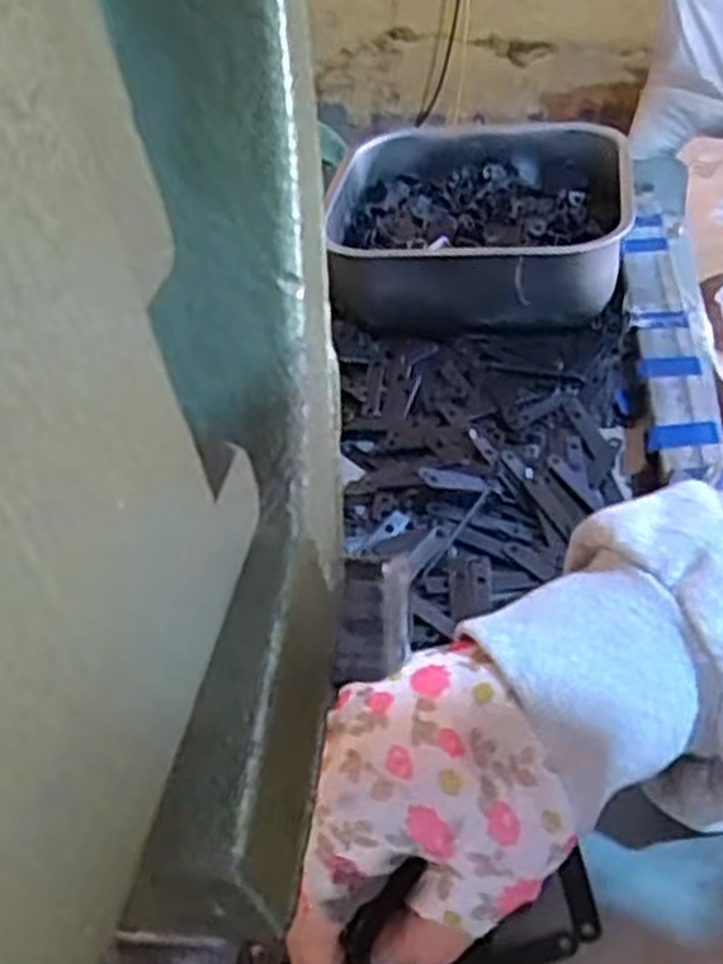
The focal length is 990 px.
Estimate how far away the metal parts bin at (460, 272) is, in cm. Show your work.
Edge pixels: (325, 225), (631, 225)
Actual span ≈ 18.8 cm
Span in the image = 631 - 325 = 306 px
Distance from the camera = focal length · actual span / span in the image = 990 · 18.8 / 306 = 60.8 cm
